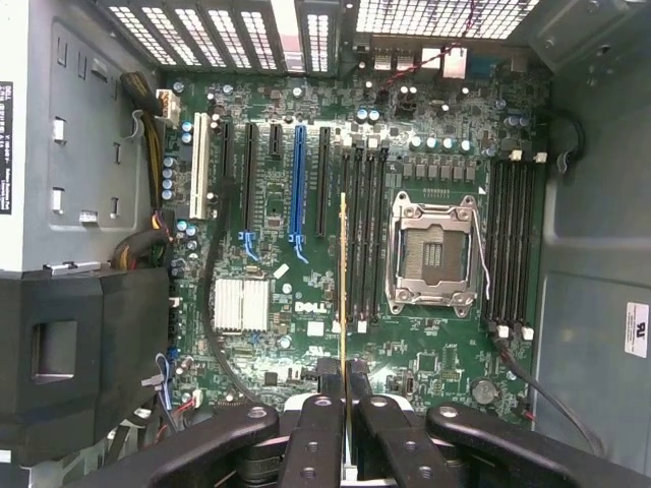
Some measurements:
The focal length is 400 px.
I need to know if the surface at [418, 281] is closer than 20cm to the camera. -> Nope.
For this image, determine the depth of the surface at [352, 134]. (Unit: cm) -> 33.4cm.
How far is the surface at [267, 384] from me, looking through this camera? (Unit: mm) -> 342mm.
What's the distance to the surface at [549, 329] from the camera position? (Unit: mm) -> 322mm.
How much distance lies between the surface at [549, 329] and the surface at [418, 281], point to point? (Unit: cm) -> 11.2cm.
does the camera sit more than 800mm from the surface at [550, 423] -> Nope.
